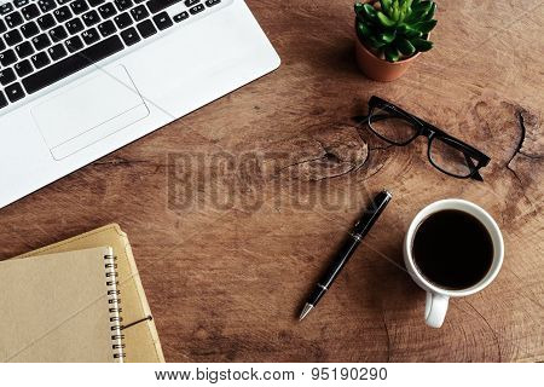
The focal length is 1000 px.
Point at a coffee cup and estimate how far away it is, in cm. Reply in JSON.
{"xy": [452, 253], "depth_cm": 90.2}
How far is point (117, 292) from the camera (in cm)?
91.0
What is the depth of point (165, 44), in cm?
93.9
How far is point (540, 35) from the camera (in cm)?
96.7
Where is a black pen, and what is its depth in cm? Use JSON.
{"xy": [347, 249], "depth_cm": 92.5}
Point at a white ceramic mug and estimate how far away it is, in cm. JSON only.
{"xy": [435, 290], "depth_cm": 87.6}
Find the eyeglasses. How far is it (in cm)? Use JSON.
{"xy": [438, 139], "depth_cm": 94.9}
